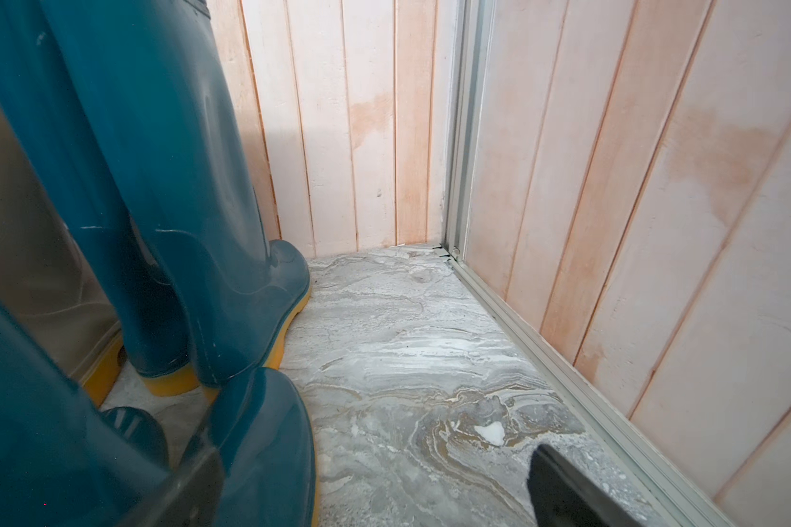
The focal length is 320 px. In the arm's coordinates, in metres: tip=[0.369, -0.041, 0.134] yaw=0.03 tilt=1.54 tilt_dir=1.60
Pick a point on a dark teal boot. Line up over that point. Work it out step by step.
Dark teal boot: pixel (139, 50)
Spot straight below the gripper: below the picture
Offset right in the picture ≈ -0.106 m
Offset up in the picture ≈ 0.119 m
Picture right, in the arm's axes = (cos(yaw), sin(yaw)) = (cos(0.03), sin(0.03)) = (1.000, 0.030)
Picture up, in the arm's axes = (-sin(yaw), cos(yaw)) = (-0.030, 1.000)
Move = offset right · picture right + offset up · picture up = -0.106 · (1.000, 0.030) + 0.119 · (-0.030, 1.000) = (-0.110, 0.116) m
New position = tip + move = (0.369, -0.041) + (-0.110, 0.116) = (0.259, 0.075) m
Distance to move = √((-0.110)² + 0.116²) = 0.160 m
Already lined up (within 0.02 m)? 0.160 ≥ 0.02, so no
